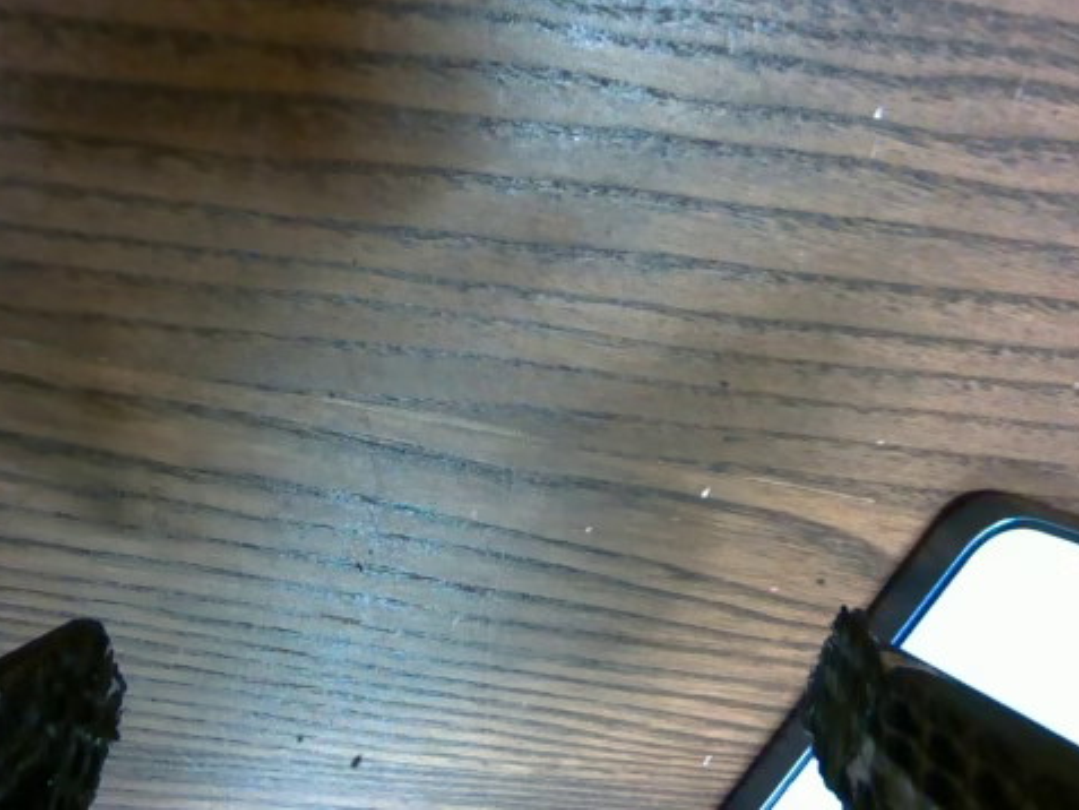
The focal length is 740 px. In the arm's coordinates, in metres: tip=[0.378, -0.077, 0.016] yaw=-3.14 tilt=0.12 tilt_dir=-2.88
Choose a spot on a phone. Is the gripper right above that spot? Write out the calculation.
Phone: at (1032, 602)
Going straight down, the gripper lands at: (455, 556)
Gap right in the image ≈ 0.098 m
Gap up in the image ≈ -0.011 m
Image right, in the arm's axes = (cos(yaw), sin(yaw)) = (cos(-3.14), sin(-3.14)) = (-1.000, -0.002)
Image up, in the arm's axes = (-sin(yaw), cos(yaw)) = (0.002, -1.000)
Move = gap right * image right + gap up * image up = 0.098 * (-1.000, -0.002) + (-0.011) * (0.002, -1.000) = (-0.098, 0.011) m
Target = tip + move = (0.378, -0.077) + (-0.098, 0.011) = (0.280, -0.066) m
Distance to move = sqrt((-0.098)^2 + 0.011^2) = 0.099 m
Lined up (within 0.02 m)? 0.099 >= 0.02, so no
